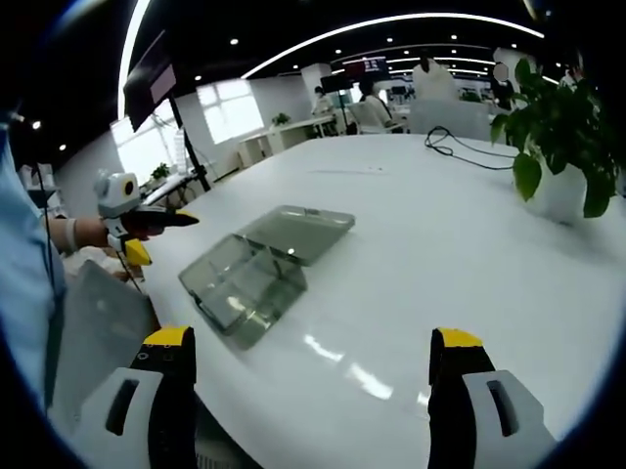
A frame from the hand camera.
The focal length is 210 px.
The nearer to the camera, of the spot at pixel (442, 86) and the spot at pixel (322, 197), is the spot at pixel (322, 197).
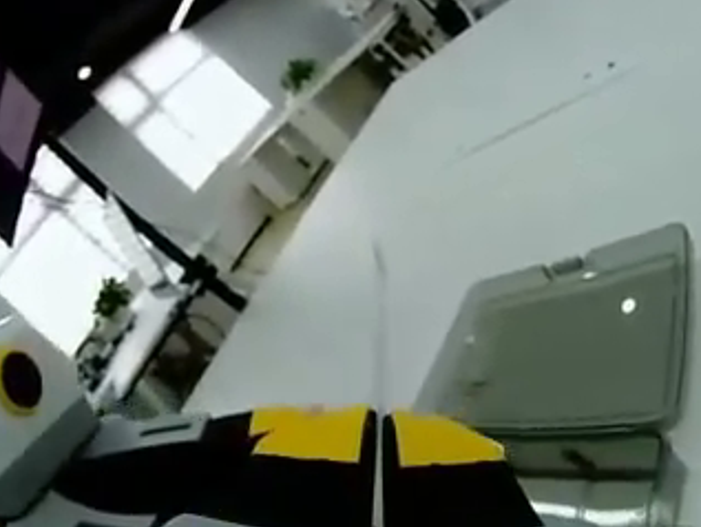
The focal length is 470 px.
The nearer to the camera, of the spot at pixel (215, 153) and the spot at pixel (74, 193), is the spot at pixel (74, 193).
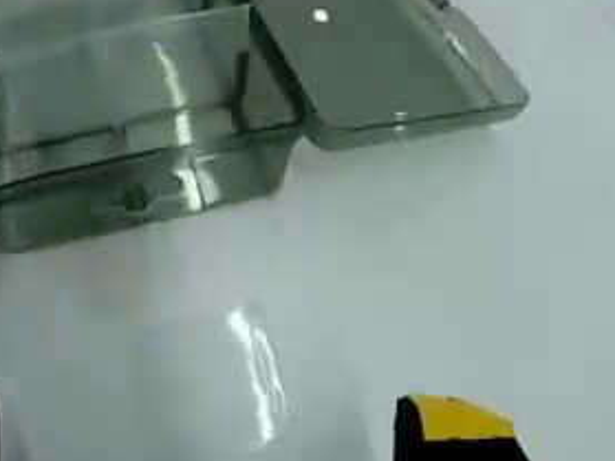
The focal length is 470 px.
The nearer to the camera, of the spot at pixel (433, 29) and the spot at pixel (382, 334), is the spot at pixel (382, 334).
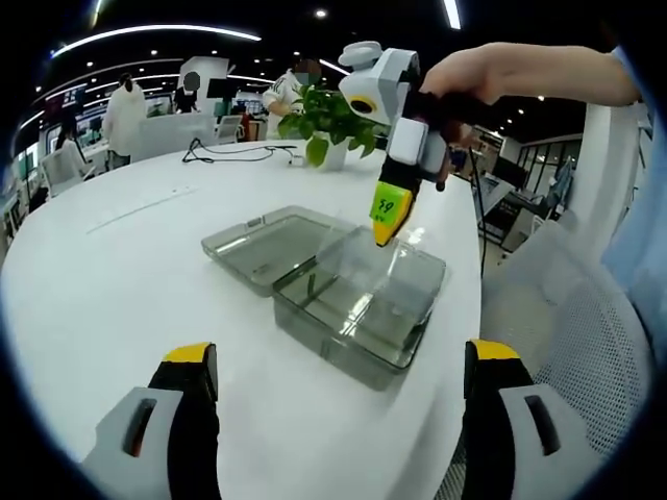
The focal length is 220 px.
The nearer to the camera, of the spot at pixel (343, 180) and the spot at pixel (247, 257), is the spot at pixel (247, 257).
